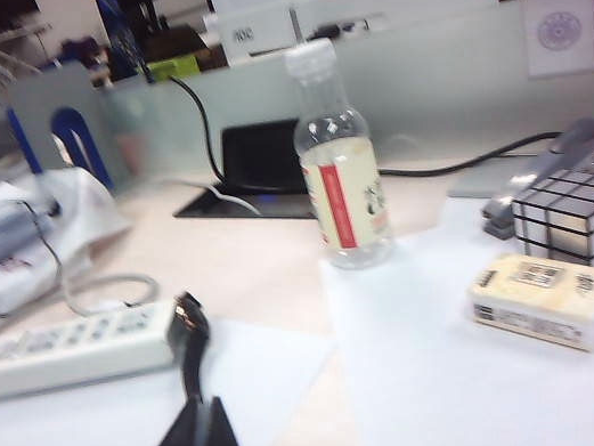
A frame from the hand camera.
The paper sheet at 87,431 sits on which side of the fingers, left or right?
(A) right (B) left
(B)
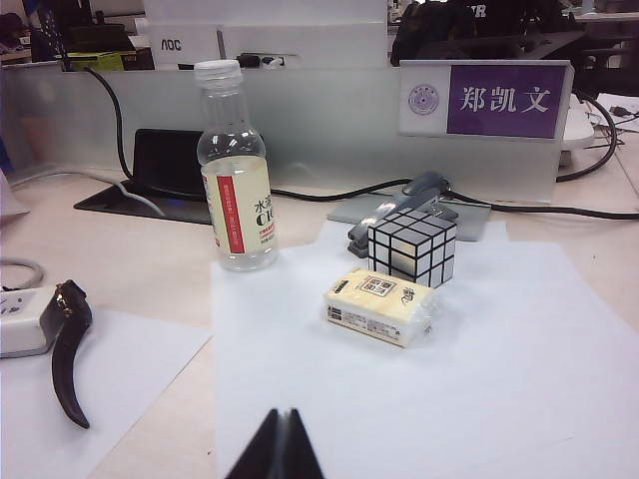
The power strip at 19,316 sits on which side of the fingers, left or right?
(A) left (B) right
(A)
